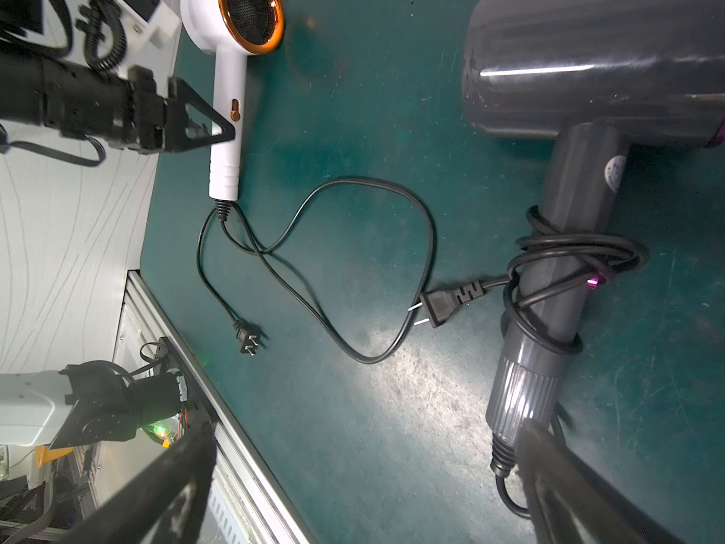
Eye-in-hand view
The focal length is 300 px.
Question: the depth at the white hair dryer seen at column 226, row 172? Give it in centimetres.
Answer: Approximately 38.9 cm.

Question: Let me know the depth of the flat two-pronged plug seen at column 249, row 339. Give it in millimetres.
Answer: The flat two-pronged plug seen at column 249, row 339 sits about 378 mm away.

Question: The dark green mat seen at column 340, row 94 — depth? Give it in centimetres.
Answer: Around 30.7 cm.

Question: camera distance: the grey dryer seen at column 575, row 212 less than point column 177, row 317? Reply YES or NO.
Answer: YES.

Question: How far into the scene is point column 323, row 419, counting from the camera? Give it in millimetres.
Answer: Looks like 317 mm.

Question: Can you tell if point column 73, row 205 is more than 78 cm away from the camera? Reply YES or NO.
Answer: NO.

